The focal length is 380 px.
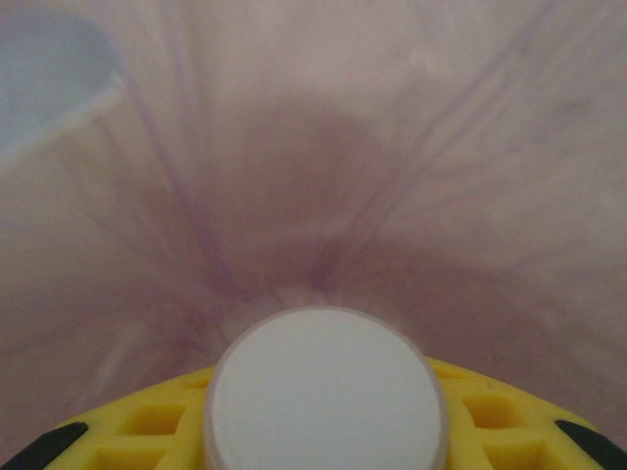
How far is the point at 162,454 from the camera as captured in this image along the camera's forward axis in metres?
0.055

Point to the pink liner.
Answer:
(313, 147)

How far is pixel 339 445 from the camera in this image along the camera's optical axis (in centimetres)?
5.6

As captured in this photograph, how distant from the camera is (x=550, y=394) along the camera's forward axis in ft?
0.602

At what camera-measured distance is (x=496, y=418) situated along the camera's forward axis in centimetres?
7.0

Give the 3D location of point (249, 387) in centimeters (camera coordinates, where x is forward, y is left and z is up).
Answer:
(6.1, 1.1, -2.4)

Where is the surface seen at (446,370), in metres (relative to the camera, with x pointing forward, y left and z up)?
(0.079, -0.027, -0.028)

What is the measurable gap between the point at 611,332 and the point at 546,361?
0.040 meters

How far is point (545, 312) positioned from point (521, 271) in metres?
0.023

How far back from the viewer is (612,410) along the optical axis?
0.515ft

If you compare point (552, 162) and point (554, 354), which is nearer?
point (552, 162)

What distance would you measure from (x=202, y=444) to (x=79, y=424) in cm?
2.1

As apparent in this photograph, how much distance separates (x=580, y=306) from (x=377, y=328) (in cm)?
12.3

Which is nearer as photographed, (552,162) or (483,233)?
(552,162)

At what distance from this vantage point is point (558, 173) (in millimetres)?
120

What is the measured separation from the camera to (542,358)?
17.9cm

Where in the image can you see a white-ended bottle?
(326, 392)

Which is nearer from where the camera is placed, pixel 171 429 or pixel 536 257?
pixel 171 429

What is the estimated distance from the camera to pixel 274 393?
2.38 inches
